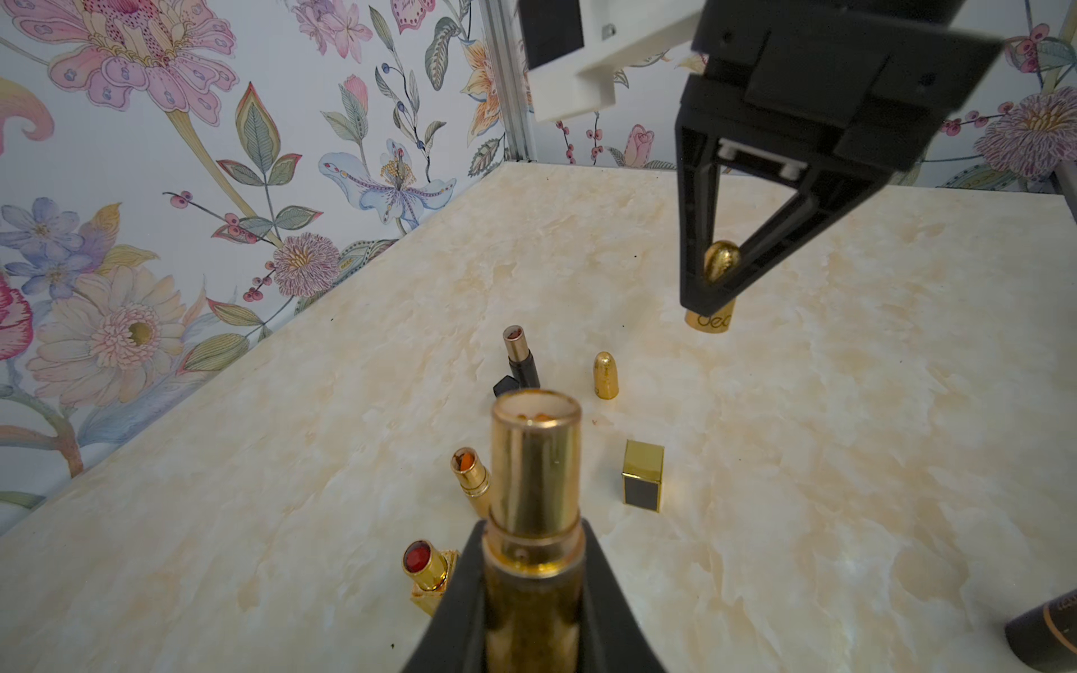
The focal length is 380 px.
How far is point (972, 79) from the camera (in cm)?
8.5
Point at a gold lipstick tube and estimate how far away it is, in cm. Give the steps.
Position in the image: (533, 536)
Opposite edges: (484, 531), (582, 531)
Span in pixels = 582 - 484 = 98 px
Real span ≈ 1.7 cm
Depth = focal length × real span / span in pixels = 380 × 1.7 / 98 = 6.6 cm
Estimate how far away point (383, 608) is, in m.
0.234
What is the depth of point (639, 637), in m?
0.054
